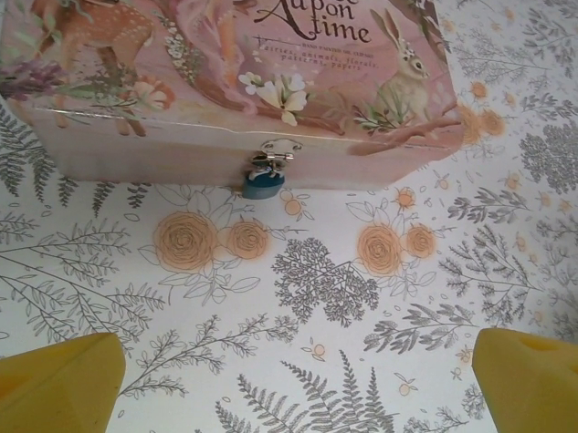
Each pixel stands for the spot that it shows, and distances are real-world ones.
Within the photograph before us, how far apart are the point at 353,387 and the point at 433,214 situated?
159 mm

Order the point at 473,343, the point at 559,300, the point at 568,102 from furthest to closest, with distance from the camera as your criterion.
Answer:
the point at 568,102 > the point at 559,300 > the point at 473,343

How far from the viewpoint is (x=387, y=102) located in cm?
20.8

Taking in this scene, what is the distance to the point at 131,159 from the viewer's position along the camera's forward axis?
0.624ft

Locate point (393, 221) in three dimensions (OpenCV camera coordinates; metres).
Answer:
(0.086, 0.004, 0.292)

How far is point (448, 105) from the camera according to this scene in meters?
0.226

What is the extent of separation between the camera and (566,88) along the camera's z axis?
1.429 ft

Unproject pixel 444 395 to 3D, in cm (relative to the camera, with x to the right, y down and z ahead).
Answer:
(11.8, 13.6, 26.6)

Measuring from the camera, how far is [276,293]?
9.59 inches

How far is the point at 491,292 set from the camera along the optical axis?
309mm

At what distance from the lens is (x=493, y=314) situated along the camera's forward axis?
0.992 ft

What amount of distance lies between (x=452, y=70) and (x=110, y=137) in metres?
0.348

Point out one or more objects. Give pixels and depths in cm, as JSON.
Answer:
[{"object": "pink picture tin", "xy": [181, 134], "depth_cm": 16.7}, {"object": "tiny teal padlock", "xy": [264, 184], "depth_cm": 21.8}]

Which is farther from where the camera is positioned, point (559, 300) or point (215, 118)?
point (559, 300)

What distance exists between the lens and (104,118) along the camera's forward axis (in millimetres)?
150

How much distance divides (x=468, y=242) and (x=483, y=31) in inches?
10.47

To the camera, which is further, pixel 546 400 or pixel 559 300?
pixel 559 300

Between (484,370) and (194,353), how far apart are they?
0.563ft
